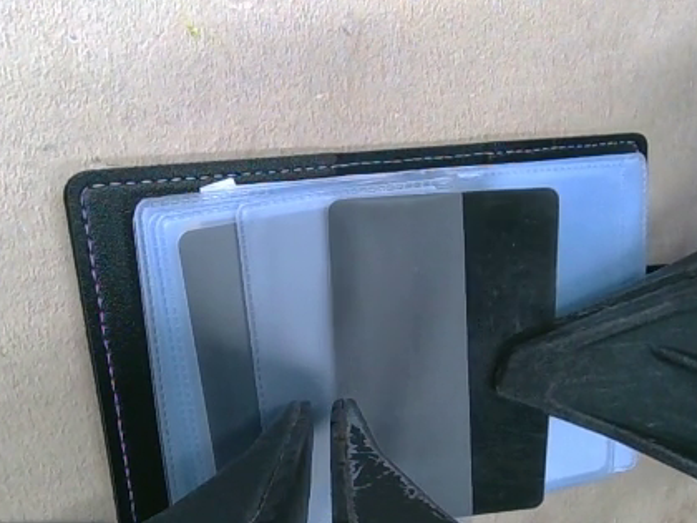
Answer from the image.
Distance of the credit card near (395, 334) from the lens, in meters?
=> Roughly 0.153 m
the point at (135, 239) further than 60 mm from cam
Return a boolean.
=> True
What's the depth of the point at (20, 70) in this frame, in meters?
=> Roughly 0.125 m
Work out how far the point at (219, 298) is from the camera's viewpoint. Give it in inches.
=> Roughly 5.4 in
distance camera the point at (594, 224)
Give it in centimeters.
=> Roughly 17.6 cm
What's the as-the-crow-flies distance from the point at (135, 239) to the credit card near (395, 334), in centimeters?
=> Roughly 6.2 cm
